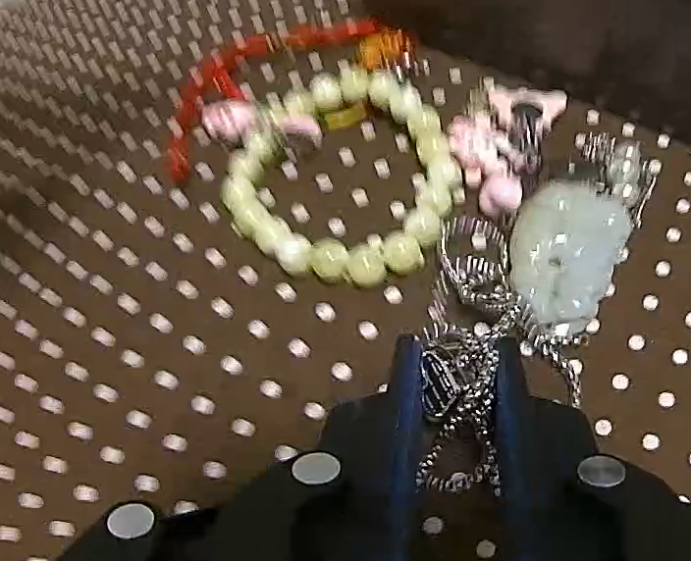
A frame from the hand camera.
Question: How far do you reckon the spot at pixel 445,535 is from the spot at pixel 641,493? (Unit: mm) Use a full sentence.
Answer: A straight line from the spot at pixel 445,535 to the spot at pixel 641,493 would be 57 millimetres long.

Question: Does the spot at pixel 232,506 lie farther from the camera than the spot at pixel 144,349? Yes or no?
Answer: no

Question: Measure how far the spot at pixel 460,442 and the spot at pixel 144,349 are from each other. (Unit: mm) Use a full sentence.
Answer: The segment joining the spot at pixel 460,442 and the spot at pixel 144,349 has a length of 79 millimetres.

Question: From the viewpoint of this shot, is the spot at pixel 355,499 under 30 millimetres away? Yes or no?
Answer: no

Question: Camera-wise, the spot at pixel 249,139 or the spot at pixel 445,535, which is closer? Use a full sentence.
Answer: Of the spot at pixel 249,139 and the spot at pixel 445,535, nearest the camera position is the spot at pixel 445,535.

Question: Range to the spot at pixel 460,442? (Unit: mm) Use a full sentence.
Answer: From the lens, the spot at pixel 460,442 is about 123 millimetres away.

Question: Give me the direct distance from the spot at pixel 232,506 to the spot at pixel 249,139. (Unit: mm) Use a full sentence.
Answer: The estimated distance from the spot at pixel 249,139 to the spot at pixel 232,506 is 122 millimetres.

